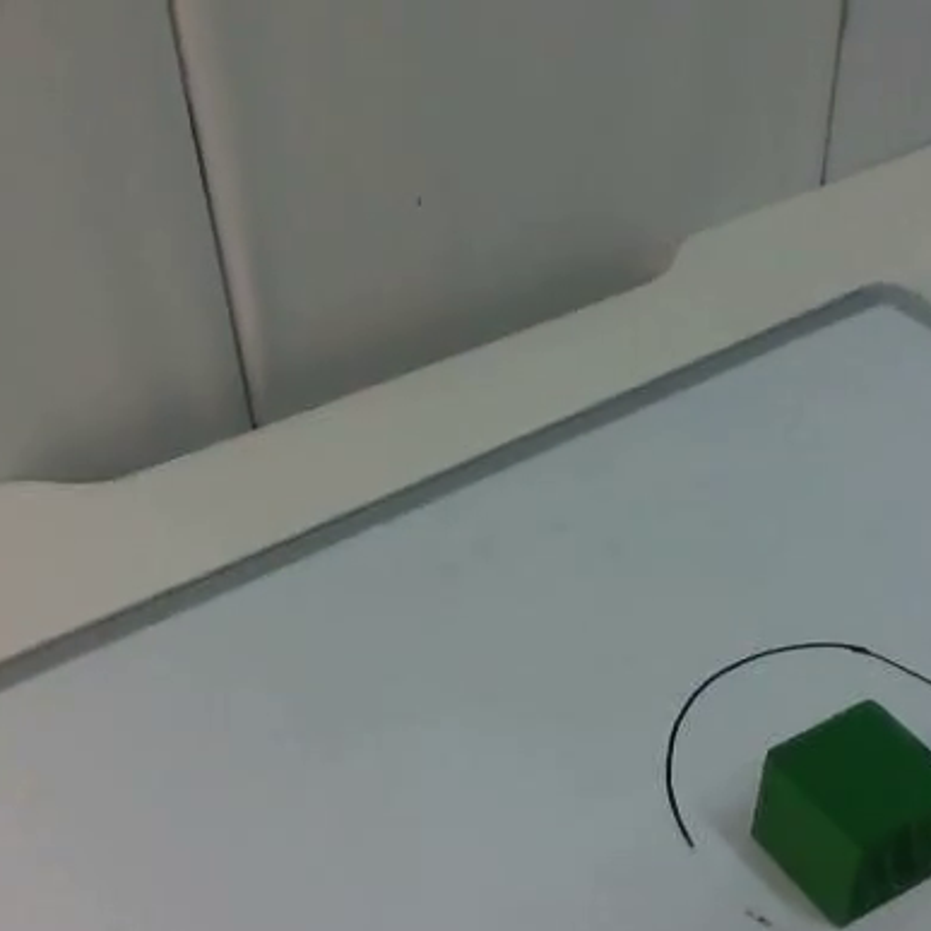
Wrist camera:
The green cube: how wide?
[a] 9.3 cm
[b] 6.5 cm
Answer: [b]
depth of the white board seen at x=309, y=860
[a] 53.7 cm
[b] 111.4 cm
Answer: [a]
